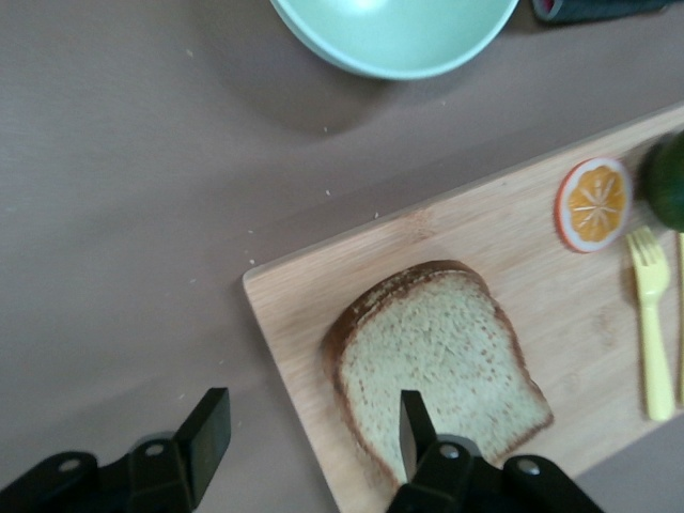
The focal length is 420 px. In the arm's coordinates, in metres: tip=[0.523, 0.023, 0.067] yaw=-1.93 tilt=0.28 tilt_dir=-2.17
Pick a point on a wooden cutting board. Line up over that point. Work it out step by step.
Wooden cutting board: pixel (310, 310)
Spot straight below the gripper: (292, 349)
Gap right in the image ≈ 0.010 m
Gap up in the image ≈ 0.021 m
Image right, in the arm's axes = (cos(yaw), sin(yaw)) = (cos(-1.93), sin(-1.93)) = (-0.352, -0.936)
Image up, in the arm's axes = (-sin(yaw), cos(yaw)) = (0.936, -0.352)
Move = gap right × image right + gap up × image up = 0.010 × (-0.352, -0.936) + 0.021 × (0.936, -0.352) = (0.016, -0.017) m
New position = tip + move = (0.523, 0.023) + (0.016, -0.017) = (0.539, 0.006) m
Length of the move = √(0.016² + (-0.017)²) = 0.023 m
Lined up before the move (within 0.02 m)? 0.023 ≥ 0.02, so no
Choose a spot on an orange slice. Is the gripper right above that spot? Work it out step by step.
Orange slice: pixel (595, 204)
Spot straight below the gripper: (292, 349)
Gap right in the image ≈ 0.189 m
Gap up in the image ≈ 0.074 m
Image right, in the arm's axes = (cos(yaw), sin(yaw)) = (cos(-1.93), sin(-1.93)) = (-0.352, -0.936)
Image up, in the arm's axes = (-sin(yaw), cos(yaw)) = (0.936, -0.352)
Move = gap right × image right + gap up × image up = 0.189 × (-0.352, -0.936) + 0.074 × (0.936, -0.352) = (0.003, -0.203) m
New position = tip + move = (0.523, 0.023) + (0.003, -0.203) = (0.526, -0.180) m
Length of the move = √(0.003² + (-0.203)²) = 0.203 m
Lined up (within 0.02 m)? 0.203 ≥ 0.02, so no
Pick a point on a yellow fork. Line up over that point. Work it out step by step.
Yellow fork: pixel (652, 320)
Spot straight below the gripper: (292, 349)
Gap right in the image ≈ 0.254 m
Gap up in the image ≈ -0.008 m (as if seen from straight overhead; perspective puts the point's pixel above the landing spot)
Image right, in the arm's axes = (cos(yaw), sin(yaw)) = (cos(-1.93), sin(-1.93)) = (-0.352, -0.936)
Image up, in the arm's axes = (-sin(yaw), cos(yaw)) = (0.936, -0.352)
Move = gap right × image right + gap up × image up = 0.254 × (-0.352, -0.936) + (-0.008) × (0.936, -0.352) = (-0.097, -0.235) m
New position = tip + move = (0.523, 0.023) + (-0.097, -0.235) = (0.426, -0.212) m
Length of the move = √((-0.097)² + (-0.235)²) = 0.254 m
Lined up before the move (within 0.02 m)? 0.254 ≥ 0.02, so no
